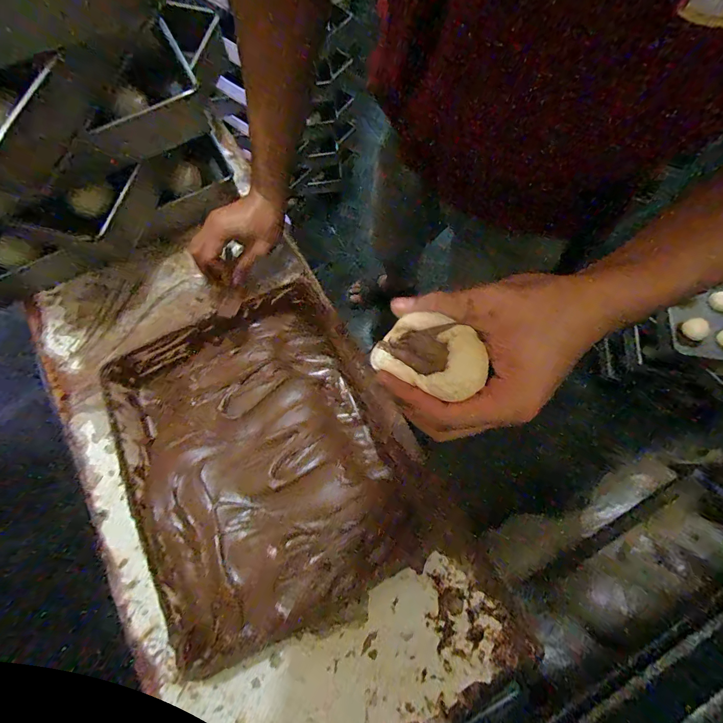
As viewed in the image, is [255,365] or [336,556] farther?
[255,365]

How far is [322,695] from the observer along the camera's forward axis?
0.393m

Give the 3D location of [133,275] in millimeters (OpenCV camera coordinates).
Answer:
(-347, -130, 566)

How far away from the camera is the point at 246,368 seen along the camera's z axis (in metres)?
0.486

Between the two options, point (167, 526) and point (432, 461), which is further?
point (432, 461)

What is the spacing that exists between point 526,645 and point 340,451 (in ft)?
0.933

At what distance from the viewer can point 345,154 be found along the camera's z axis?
0.469 metres

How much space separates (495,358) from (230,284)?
40.1 centimetres

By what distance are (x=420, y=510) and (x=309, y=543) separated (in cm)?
13.7

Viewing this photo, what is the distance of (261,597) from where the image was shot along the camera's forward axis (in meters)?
0.385

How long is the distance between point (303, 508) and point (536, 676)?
0.959 feet

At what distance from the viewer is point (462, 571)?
1.402ft

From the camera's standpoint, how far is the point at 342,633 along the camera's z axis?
0.411 meters

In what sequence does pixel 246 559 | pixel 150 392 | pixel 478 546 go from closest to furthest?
pixel 246 559 → pixel 478 546 → pixel 150 392

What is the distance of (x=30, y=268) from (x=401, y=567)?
0.626m

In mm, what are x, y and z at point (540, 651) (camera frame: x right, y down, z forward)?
(186, 301, 386)

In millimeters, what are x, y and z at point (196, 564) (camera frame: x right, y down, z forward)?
(-175, 216, 395)

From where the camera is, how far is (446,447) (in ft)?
1.572

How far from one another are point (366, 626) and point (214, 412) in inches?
11.93

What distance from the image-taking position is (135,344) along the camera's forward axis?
0.536m

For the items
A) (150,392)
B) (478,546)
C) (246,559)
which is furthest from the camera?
(150,392)

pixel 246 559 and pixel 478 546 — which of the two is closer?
pixel 246 559

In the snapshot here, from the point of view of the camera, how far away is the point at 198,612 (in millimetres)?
375
